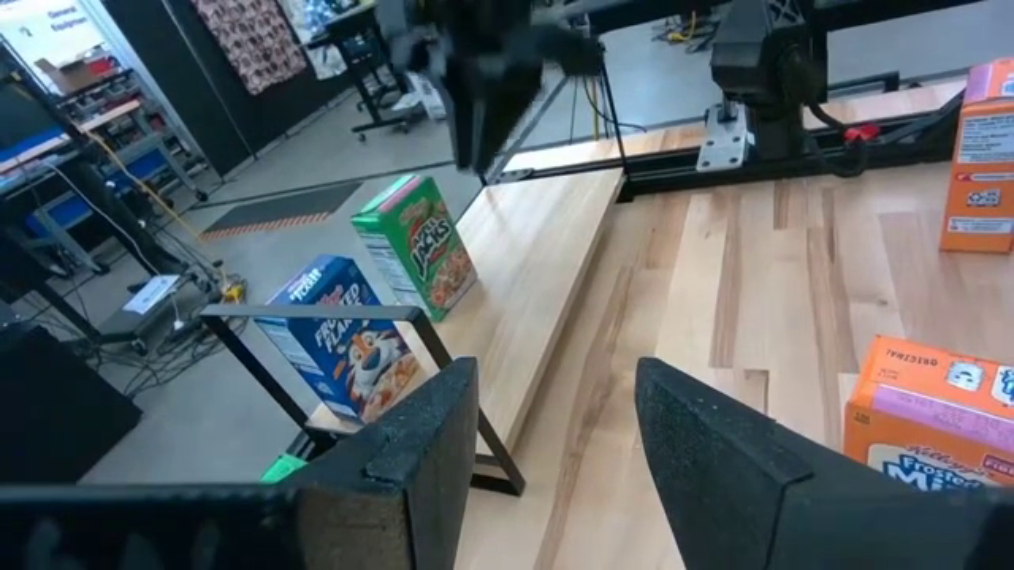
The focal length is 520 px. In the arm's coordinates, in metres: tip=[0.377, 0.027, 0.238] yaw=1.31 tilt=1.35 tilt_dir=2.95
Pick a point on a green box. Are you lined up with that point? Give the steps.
Green box: at (415, 249)
Spot straight below the gripper: below the picture
Error right in the picture ~ -0.136 m
Error up in the picture ~ 0.323 m
Picture right, in the arm's axes = (cos(yaw), sin(yaw)) = (cos(1.31), sin(1.31)) = (0.258, 0.966)
Picture up, in the arm's axes = (-sin(yaw), cos(yaw)) = (-0.966, 0.258)
Move = error right * picture right + error up * picture up = -0.136 * (0.258, 0.966) + 0.323 * (-0.966, 0.258) = (-0.347, -0.048) m
New position = tip + move = (0.377, 0.027) + (-0.347, -0.048) = (0.030, -0.021) m
Length of the move = sqrt((-0.347)**2 + (-0.048)**2) = 0.350 m
Lined up (within 0.02 m)? 0.350 >= 0.02, so no
